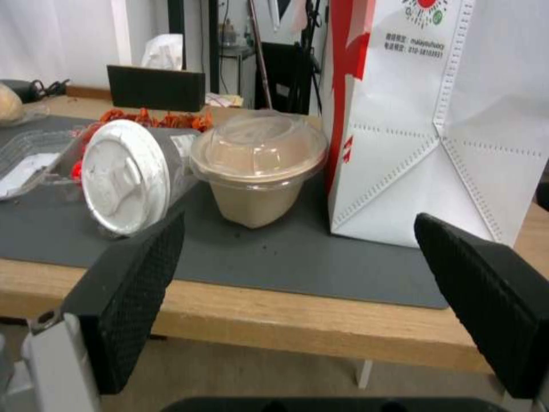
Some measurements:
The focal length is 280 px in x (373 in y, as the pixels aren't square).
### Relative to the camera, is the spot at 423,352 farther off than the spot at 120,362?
yep

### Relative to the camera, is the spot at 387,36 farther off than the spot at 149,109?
nope

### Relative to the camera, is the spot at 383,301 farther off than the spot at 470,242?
yep

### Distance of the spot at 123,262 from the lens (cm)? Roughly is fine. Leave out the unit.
8

